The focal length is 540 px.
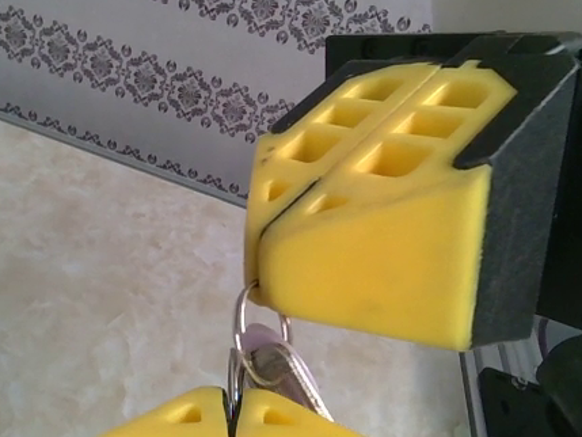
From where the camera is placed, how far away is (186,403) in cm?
8.3

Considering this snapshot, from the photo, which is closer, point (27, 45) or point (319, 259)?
point (319, 259)

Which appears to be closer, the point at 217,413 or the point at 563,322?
the point at 217,413

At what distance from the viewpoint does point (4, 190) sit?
0.518 m

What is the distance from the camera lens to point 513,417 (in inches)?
18.82

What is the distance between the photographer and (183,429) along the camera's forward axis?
74 mm

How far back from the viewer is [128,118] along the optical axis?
0.690 meters

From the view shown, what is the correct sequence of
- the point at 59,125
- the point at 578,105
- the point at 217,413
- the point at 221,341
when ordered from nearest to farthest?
the point at 217,413
the point at 578,105
the point at 221,341
the point at 59,125

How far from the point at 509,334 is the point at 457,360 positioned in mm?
456

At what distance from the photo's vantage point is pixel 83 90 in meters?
0.676

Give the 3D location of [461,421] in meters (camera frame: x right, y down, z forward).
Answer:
(0.147, 0.176, 0.479)

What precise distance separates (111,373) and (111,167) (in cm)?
28.8

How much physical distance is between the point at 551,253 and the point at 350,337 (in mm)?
394

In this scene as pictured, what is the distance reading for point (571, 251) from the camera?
0.133 meters

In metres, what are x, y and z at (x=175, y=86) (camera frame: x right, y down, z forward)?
(-0.144, -0.165, 0.656)

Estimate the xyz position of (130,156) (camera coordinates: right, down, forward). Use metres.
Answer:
(-0.221, -0.085, 0.719)

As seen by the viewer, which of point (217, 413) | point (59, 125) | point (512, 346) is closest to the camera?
point (217, 413)

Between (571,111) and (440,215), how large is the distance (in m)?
0.053

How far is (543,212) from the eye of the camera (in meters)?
0.110

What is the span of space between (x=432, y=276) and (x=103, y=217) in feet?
1.620

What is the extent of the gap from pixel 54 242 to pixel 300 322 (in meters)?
0.245

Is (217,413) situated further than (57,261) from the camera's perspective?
No

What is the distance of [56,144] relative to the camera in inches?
23.97
